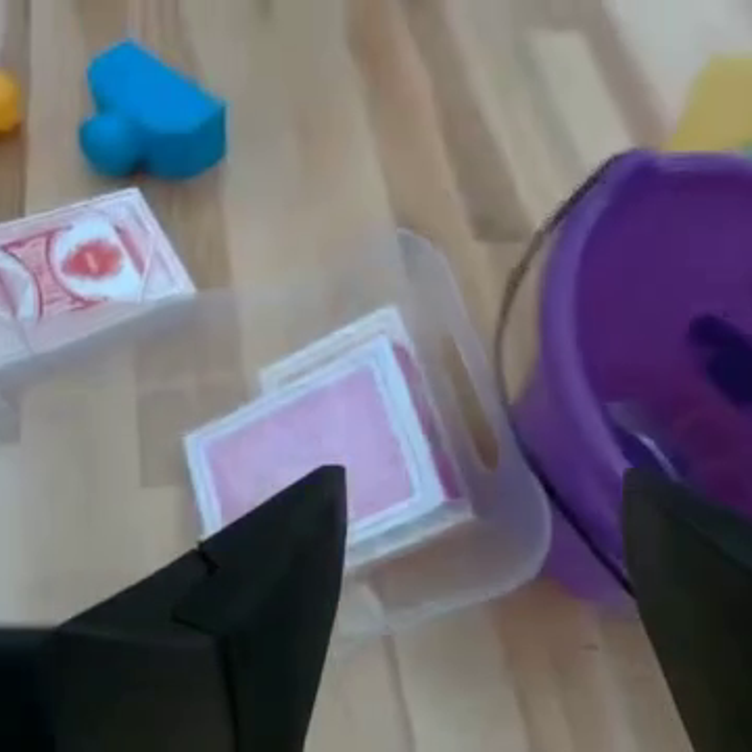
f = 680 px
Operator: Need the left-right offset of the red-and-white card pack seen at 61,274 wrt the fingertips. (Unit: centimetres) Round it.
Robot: Left 16 cm
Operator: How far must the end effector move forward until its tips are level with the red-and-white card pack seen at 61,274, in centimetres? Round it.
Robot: 19 cm
